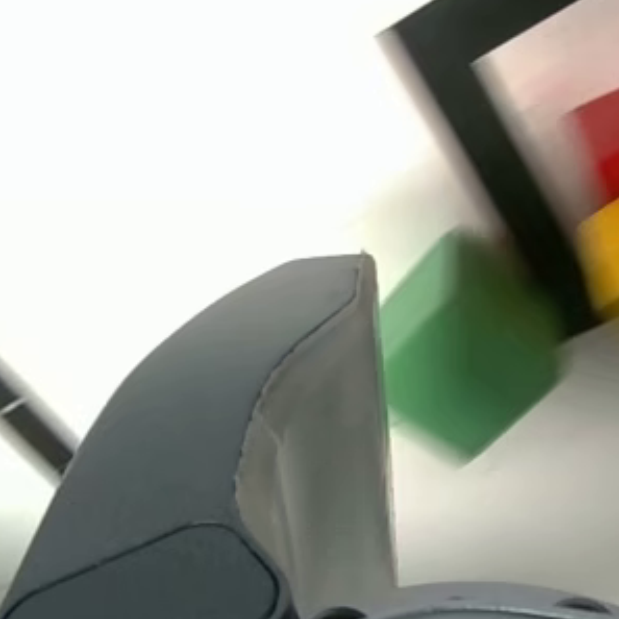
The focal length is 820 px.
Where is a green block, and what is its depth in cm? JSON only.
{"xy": [467, 338], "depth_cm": 20.6}
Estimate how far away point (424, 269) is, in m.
0.231
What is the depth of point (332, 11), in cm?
20.6
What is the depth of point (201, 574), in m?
0.070
